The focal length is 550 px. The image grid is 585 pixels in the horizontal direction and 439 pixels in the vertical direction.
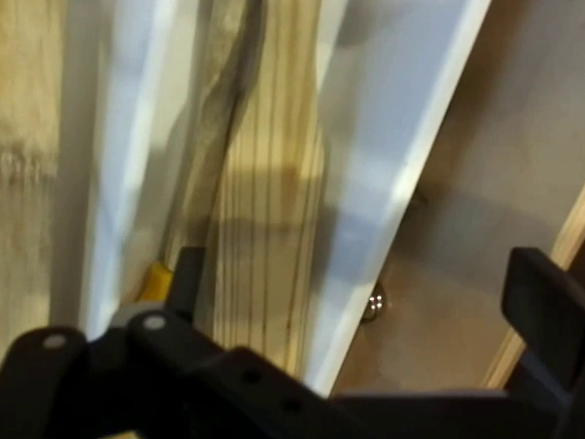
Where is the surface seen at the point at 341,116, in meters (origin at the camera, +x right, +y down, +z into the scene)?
(0.018, -0.039, 0.210)

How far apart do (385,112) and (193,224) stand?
8.1cm

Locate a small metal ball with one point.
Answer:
[375, 304]

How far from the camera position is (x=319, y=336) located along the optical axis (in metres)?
0.23

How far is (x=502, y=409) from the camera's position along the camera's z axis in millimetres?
96

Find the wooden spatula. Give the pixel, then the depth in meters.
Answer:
[267,256], 0.201 meters

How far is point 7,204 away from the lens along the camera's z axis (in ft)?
0.50

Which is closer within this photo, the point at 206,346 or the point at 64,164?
the point at 206,346

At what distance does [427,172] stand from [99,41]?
0.436 feet

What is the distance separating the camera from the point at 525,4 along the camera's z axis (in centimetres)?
19.1

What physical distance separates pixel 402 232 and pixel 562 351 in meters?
0.10

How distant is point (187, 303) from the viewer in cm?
12.5

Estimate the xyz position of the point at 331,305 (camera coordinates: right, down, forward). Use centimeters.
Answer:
(1.5, 3.4, 22.1)

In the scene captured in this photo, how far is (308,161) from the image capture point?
0.20 metres

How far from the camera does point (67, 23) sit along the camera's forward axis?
153mm

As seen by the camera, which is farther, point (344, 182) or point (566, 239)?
point (344, 182)

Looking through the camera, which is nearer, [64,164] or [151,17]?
[151,17]

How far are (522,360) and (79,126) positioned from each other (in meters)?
0.19

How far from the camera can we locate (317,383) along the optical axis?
0.761 feet
